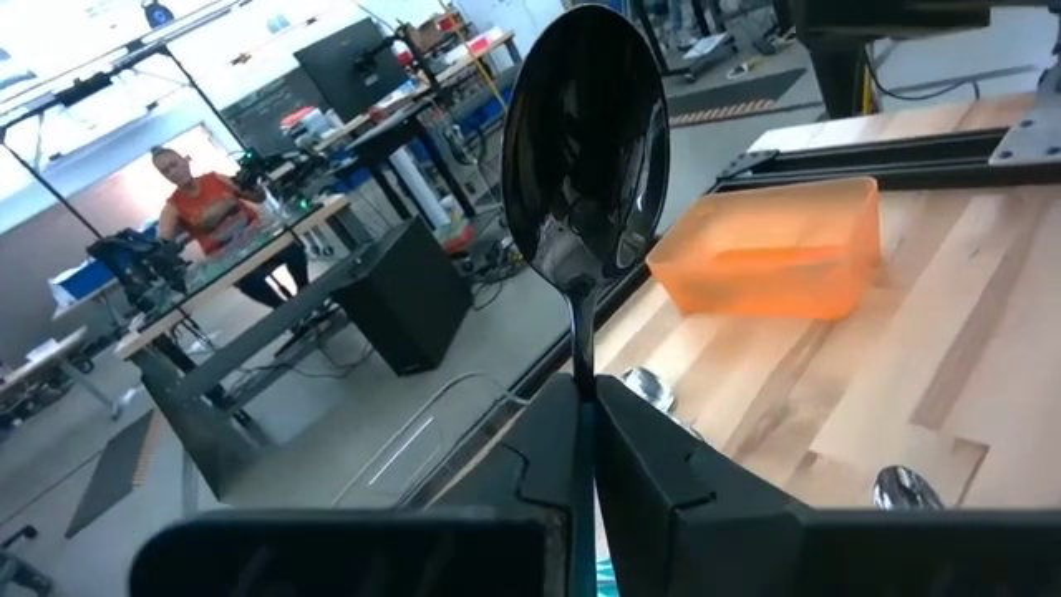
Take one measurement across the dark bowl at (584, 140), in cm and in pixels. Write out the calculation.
Actual span ≈ 3.5 cm
Edges: (501, 148), (668, 148)
Apparent span = 668 − 501 = 167 px
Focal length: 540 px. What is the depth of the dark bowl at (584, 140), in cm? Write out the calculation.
Distance = focal length × actual span ÷ apparent span = 540 × 3.5 ÷ 167 = 11.3 cm
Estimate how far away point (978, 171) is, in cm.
47.6
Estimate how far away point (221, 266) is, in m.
2.679
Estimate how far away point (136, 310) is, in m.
2.690
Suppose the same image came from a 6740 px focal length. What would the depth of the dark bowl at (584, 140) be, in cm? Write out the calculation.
Distance = focal length × actual span ÷ apparent span = 6740 × 3.5 ÷ 167 = 141.3 cm
